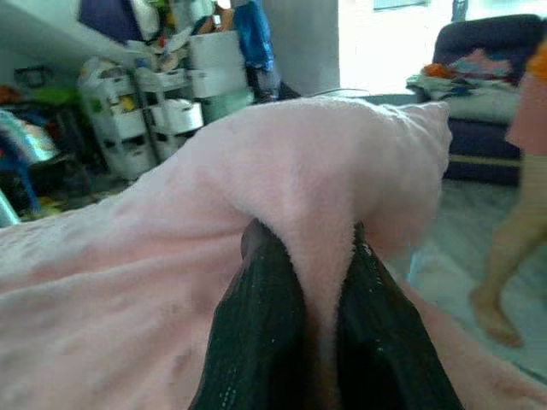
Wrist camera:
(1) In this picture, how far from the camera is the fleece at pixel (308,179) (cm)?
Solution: Close to 7.5cm.
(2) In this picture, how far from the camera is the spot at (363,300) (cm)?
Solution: Close to 6.1cm.
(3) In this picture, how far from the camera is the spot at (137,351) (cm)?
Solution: Close to 9.8cm.
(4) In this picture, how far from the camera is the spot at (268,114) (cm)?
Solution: Close to 9.5cm.
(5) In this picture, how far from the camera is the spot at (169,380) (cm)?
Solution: Close to 8.9cm.
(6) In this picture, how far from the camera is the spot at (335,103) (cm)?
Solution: Close to 9.6cm.
